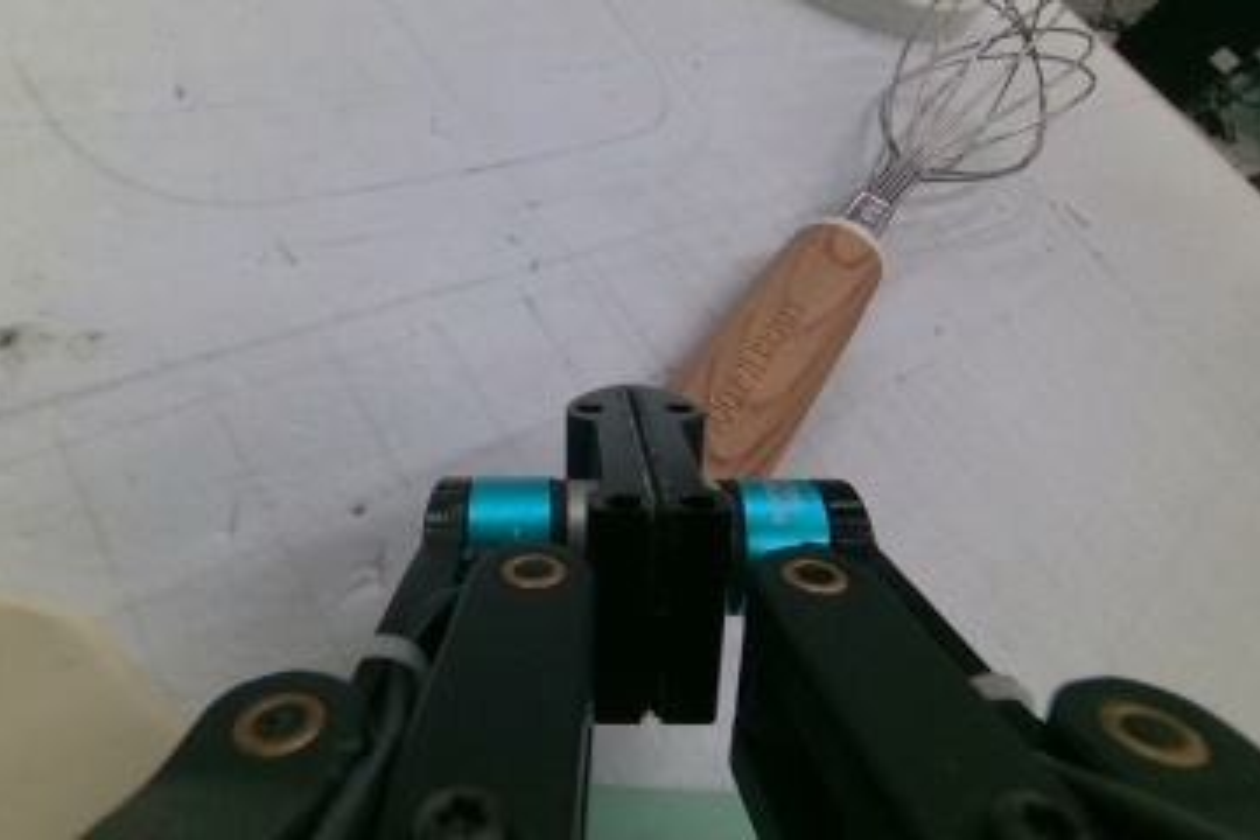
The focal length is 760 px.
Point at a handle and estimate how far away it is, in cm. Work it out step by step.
Pixel: (754, 372)
Edge pixels: (730, 315), (824, 377)
Apparent size = √((824 − 730)² + (377 − 315)²) = 113 px
Actual size ≈ 2.1 cm
Distance = focal length × actual size / apparent size = 760 × 2.1 / 113 = 14.1 cm
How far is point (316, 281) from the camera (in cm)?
12.6
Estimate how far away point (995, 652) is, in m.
0.14
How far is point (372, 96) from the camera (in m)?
0.15
